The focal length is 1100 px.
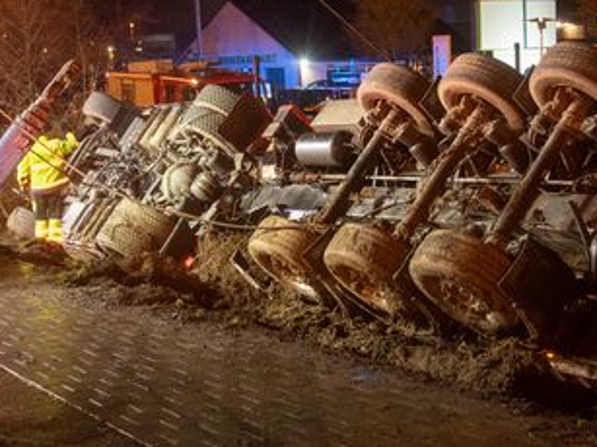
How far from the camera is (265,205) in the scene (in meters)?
10.5

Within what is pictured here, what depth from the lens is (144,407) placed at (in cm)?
692

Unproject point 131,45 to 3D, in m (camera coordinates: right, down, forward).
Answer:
(-8.97, -9.60, 60.00)

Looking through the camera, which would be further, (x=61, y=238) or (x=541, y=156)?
(x=61, y=238)

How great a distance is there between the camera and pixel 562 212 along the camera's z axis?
7465mm

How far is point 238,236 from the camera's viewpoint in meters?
10.8

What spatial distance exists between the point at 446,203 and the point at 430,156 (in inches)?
23.4

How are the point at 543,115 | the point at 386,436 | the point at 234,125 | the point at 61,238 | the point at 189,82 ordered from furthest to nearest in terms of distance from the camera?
the point at 189,82 → the point at 61,238 → the point at 234,125 → the point at 543,115 → the point at 386,436

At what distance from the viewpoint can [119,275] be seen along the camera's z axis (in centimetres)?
1127

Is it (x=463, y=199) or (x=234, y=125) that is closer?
(x=463, y=199)

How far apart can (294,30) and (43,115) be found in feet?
181

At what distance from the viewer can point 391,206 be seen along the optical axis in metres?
8.91

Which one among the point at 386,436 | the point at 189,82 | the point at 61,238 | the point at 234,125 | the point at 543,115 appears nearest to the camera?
the point at 386,436

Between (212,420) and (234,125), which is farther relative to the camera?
(234,125)

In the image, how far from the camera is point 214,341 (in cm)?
863

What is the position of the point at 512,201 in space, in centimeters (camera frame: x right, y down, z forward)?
(139, -15, 711)

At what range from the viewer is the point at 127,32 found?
208ft

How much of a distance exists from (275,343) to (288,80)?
56873mm

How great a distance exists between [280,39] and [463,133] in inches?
2339

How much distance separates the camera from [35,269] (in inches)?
493

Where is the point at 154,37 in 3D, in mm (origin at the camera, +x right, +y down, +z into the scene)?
(-8818, -11444, 68455)

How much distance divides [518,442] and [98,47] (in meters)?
36.2

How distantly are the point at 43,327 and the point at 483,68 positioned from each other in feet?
13.9
